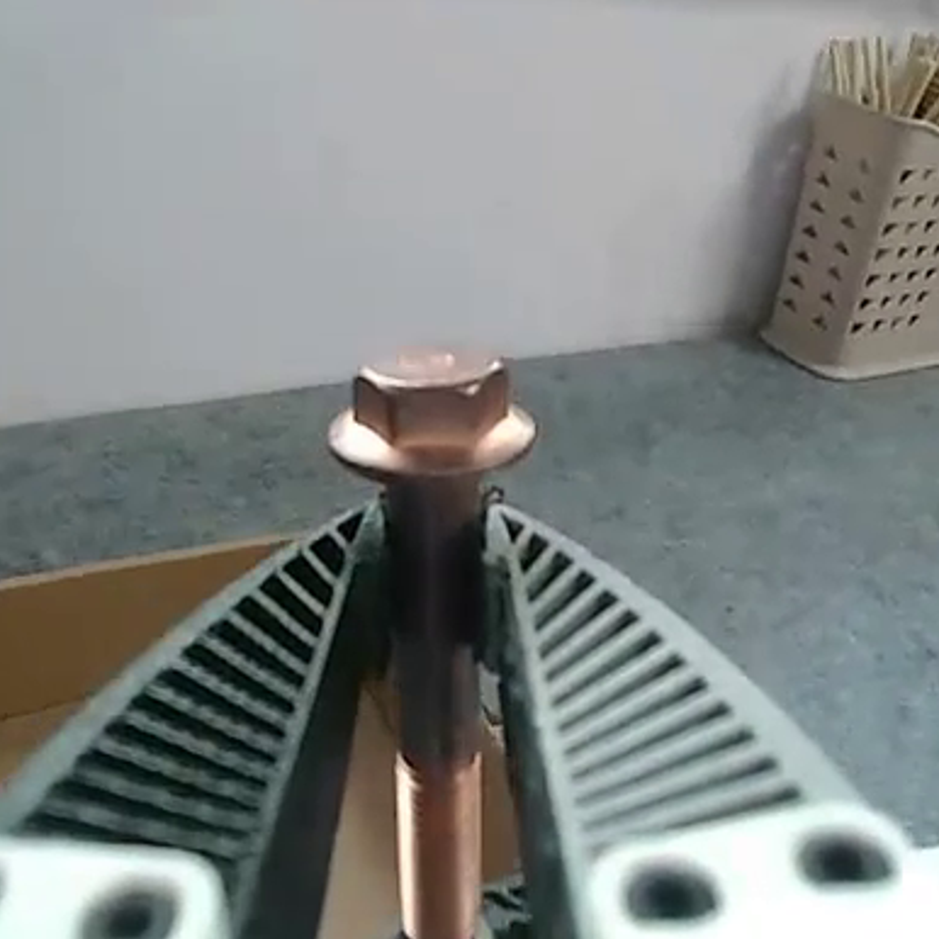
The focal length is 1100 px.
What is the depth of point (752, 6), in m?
0.605
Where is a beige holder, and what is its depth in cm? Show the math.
Position in the image: (908, 220)
Edge pixels: (879, 373), (934, 128)
Size in pixels = √((934 - 879)² + (373 - 128)²) = 251 px
Physical size ≈ 15.5 cm
Distance = focal length · physical size / size in pixels = 1100 · 15.5 / 251 = 67.9 cm
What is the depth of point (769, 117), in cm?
64.7
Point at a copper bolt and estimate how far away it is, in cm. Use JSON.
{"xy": [434, 419], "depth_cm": 11.7}
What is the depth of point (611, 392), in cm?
61.6
